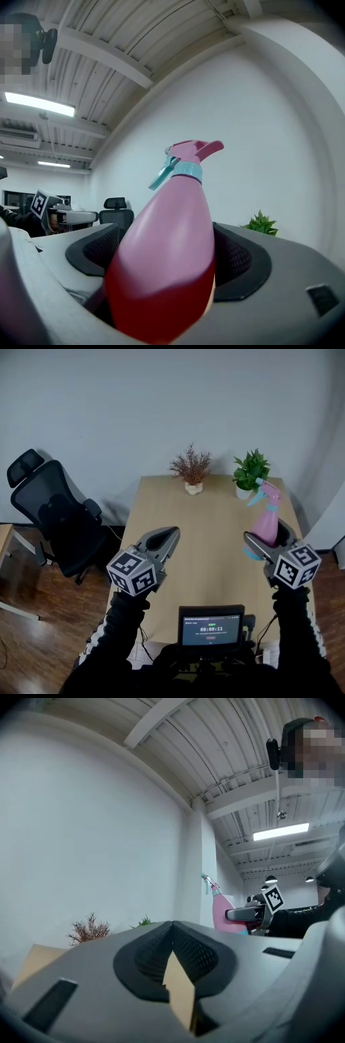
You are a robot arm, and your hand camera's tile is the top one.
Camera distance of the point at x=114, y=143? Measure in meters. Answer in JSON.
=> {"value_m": 2.773}
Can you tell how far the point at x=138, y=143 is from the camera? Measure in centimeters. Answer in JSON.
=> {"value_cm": 195.1}
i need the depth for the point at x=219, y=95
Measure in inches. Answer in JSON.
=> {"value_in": 42.5}
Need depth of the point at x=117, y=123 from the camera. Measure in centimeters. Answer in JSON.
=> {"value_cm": 267.3}
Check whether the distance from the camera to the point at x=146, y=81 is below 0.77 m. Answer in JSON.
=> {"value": false}
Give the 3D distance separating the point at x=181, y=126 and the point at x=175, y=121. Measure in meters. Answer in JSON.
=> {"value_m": 0.159}
